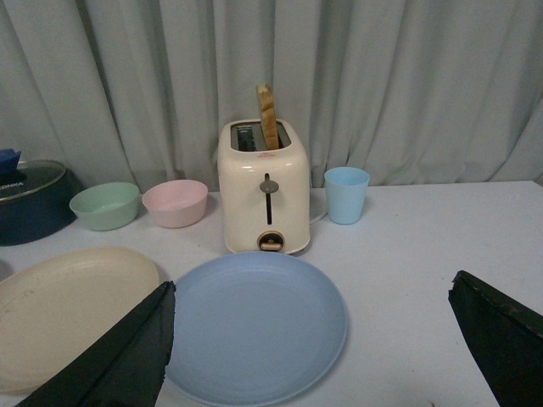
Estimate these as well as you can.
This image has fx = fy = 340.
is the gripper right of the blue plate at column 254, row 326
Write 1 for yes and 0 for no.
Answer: 1
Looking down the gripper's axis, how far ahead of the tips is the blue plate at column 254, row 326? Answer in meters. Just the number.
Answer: 0.205
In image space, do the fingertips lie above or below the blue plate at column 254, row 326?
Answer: above
